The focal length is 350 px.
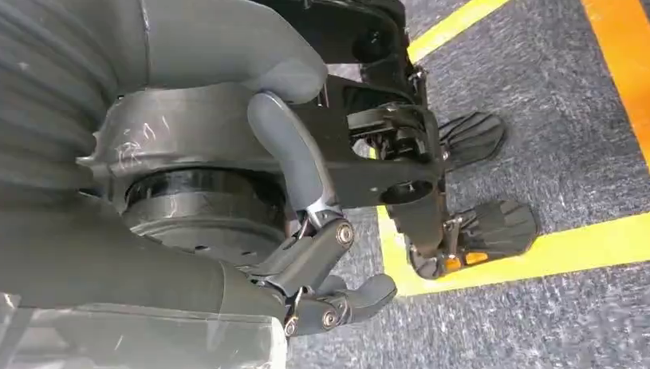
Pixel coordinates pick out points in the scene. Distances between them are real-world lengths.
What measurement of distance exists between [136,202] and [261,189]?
0.077 metres

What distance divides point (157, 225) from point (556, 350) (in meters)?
0.574

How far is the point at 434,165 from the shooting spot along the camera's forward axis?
28.1cm

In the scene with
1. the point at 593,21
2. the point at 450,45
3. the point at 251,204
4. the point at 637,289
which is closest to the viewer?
the point at 251,204

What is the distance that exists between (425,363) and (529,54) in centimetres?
60.7

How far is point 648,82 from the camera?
49.4 cm

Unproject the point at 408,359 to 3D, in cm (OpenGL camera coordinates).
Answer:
(16.4, -34.2, -66.5)

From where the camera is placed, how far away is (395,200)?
322 millimetres

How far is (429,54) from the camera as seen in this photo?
31.59 inches

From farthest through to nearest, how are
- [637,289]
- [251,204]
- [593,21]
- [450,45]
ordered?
[450,45]
[593,21]
[637,289]
[251,204]

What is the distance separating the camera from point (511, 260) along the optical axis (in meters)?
0.569

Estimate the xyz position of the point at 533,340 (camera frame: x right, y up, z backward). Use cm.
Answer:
(32.2, -24.1, -51.9)

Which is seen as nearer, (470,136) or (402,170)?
(402,170)

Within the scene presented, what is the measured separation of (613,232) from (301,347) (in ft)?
2.357

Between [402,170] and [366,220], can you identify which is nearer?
[402,170]

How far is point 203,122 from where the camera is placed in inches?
8.85

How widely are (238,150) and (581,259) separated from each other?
533mm

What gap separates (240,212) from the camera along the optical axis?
0.211 m

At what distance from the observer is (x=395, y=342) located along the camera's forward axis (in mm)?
696

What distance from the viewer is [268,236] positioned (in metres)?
0.228

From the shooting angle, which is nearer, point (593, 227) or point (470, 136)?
point (593, 227)

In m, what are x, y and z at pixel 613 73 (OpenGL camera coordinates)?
(0.448, 0.173, -0.526)

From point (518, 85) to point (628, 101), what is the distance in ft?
0.556
